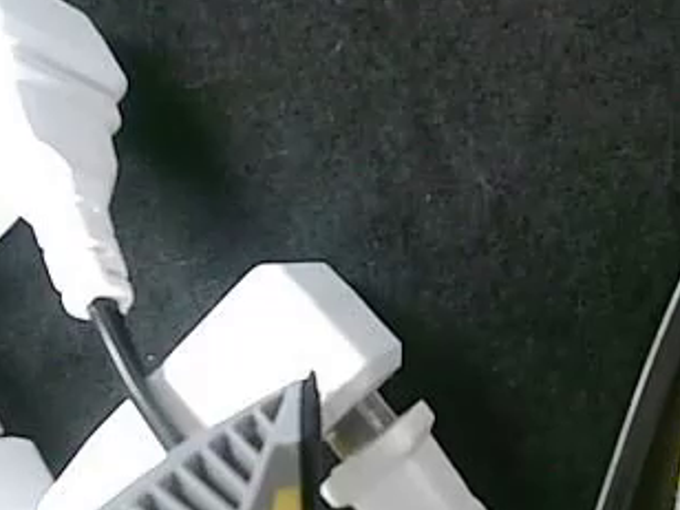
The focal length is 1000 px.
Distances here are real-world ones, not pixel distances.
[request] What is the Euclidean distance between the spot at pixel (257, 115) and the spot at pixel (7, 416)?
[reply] ~64 millimeters
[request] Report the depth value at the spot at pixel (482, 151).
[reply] ~151 millimeters
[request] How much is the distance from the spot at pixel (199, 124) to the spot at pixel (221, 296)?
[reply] ~29 millimeters
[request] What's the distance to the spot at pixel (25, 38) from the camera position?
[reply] ~146 millimeters
